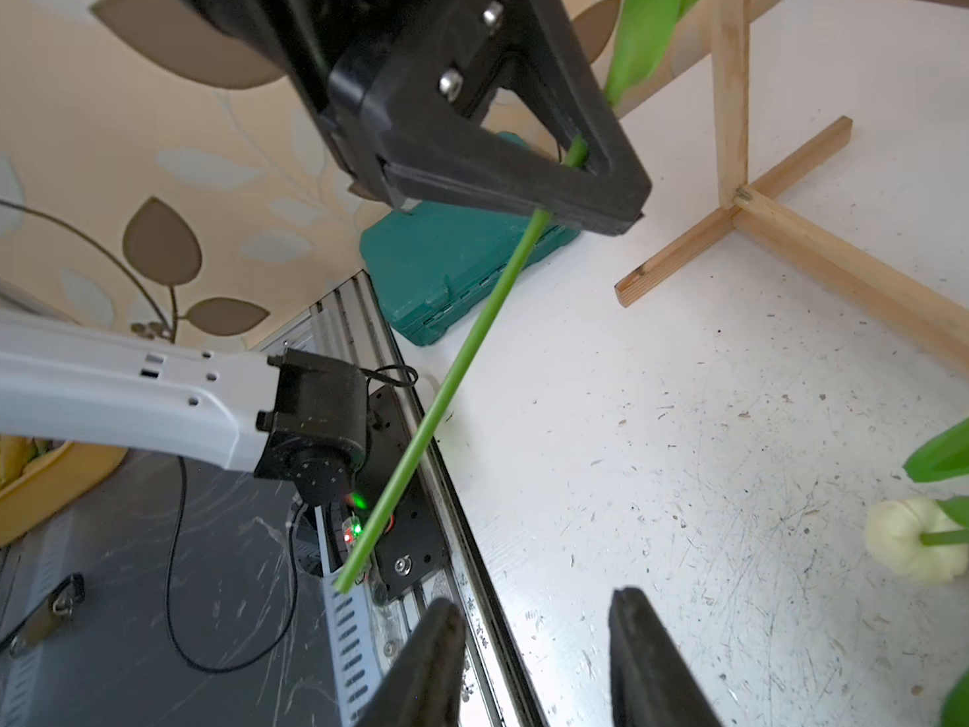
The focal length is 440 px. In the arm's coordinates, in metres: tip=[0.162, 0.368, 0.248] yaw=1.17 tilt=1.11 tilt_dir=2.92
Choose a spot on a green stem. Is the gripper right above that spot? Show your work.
Green stem: pixel (577, 154)
Spot straight below the gripper: (658, 679)
Gap right in the image ~ 0.023 m (measured in the arm's xy plane; from this camera angle, the point appears left of the landing spot)
Gap up in the image ~ 0.114 m
Image right, in the arm's axes = (cos(yaw), sin(yaw)) = (cos(1.17), sin(1.17)) = (0.390, 0.921)
Image up, in the arm's axes = (-sin(yaw), cos(yaw)) = (-0.921, 0.390)
Move = gap right * image right + gap up * image up = 0.023 * (0.390, 0.921) + 0.114 * (-0.921, 0.390) = (-0.096, 0.066) m
Goal = tip + move = (0.162, 0.368) + (-0.096, 0.066) = (0.066, 0.434) m
Length of the move = sqrt((-0.096)**2 + 0.066**2) = 0.116 m
Lined up (within 0.02 m)? 0.116 >= 0.02, so no
